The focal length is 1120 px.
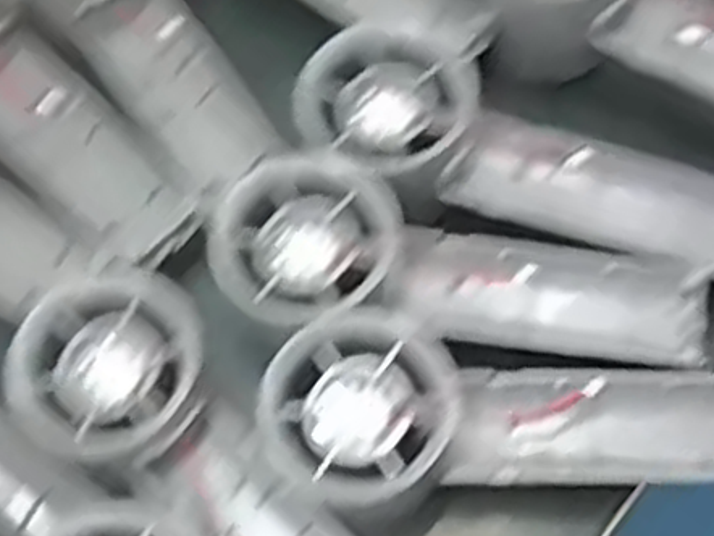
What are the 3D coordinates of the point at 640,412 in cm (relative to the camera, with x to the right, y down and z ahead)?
(9.2, 4.7, 36.1)

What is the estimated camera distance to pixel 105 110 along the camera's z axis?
405 millimetres

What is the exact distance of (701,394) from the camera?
35.8 cm

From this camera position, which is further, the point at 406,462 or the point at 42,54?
the point at 42,54

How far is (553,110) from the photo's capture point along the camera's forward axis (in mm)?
456

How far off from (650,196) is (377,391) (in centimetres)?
12.1

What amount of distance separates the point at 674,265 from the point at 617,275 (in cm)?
1.9

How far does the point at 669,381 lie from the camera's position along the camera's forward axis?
0.360 metres

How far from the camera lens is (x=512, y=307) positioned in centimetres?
37.4

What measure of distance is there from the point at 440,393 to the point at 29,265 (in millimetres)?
149

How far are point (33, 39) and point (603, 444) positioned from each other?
25.0 cm

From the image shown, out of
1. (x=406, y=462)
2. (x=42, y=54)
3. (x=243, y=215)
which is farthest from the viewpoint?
(x=42, y=54)

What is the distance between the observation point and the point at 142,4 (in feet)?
1.400

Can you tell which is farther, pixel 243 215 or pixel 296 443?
pixel 243 215

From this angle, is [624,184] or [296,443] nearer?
[296,443]

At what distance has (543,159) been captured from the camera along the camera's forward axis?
389 millimetres

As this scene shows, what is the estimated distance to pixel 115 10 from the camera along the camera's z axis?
1.400 ft

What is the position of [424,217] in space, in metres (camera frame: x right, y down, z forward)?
(0.023, -0.017, 0.385)

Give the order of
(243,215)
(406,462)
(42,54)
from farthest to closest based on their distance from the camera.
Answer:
1. (42,54)
2. (243,215)
3. (406,462)

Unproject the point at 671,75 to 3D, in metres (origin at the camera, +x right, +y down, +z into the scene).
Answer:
(0.113, -0.069, 0.409)

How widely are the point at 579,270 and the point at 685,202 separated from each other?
1.77 inches

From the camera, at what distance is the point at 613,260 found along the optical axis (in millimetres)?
378

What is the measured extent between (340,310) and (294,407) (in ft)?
0.107
